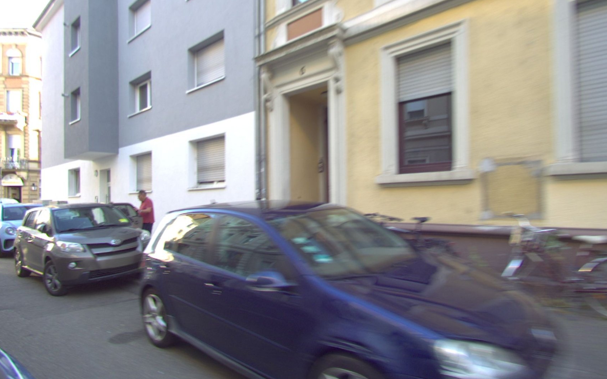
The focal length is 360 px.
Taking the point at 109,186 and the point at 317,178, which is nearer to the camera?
the point at 317,178

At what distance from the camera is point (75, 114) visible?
14195 mm

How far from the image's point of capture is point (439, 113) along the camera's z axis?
400 inches

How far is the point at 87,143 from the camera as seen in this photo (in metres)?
12.8

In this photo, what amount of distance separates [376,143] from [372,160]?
12.1 inches

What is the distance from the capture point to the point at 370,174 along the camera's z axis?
20.9 ft

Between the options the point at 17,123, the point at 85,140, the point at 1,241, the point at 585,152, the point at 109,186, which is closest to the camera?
the point at 585,152

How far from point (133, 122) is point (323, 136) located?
7.79 m

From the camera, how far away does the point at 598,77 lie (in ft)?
14.7

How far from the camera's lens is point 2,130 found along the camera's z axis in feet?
102

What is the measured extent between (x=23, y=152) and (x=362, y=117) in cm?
3579

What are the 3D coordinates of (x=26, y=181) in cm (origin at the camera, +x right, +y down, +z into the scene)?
(-2445, -68, 3124)

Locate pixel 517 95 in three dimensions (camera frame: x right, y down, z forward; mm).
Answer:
(2917, -1240, 4901)

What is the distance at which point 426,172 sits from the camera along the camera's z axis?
18.4 feet

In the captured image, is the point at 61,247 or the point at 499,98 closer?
the point at 499,98

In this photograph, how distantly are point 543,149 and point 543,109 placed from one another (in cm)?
51

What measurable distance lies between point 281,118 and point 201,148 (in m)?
3.51

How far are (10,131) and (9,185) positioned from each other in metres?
4.73

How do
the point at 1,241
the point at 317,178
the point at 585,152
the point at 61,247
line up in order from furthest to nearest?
the point at 1,241, the point at 317,178, the point at 61,247, the point at 585,152

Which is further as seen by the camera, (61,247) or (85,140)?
(85,140)

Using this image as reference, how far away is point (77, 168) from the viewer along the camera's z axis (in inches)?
657

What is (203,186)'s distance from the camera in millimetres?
10229

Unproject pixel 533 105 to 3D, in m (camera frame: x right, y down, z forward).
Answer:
(3.05, -1.08, 4.77)
